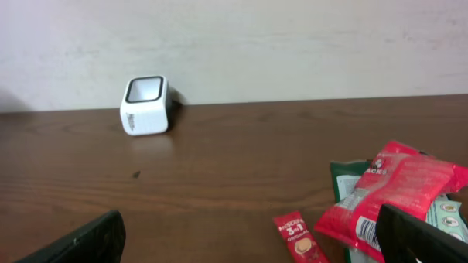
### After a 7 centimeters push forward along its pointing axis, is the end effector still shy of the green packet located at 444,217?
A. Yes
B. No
A. Yes

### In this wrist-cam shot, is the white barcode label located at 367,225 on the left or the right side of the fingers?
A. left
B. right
B. right

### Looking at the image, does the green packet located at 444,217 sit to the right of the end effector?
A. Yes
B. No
A. Yes

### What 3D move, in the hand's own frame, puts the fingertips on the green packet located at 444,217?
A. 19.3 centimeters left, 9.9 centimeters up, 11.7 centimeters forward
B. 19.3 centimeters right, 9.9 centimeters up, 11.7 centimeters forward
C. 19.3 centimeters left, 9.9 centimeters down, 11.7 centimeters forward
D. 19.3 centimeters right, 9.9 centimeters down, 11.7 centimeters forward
D. 19.3 centimeters right, 9.9 centimeters down, 11.7 centimeters forward

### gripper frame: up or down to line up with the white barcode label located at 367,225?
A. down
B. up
A. down

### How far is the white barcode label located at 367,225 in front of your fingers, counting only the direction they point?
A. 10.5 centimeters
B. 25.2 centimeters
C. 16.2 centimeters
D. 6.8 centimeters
A. 10.5 centimeters

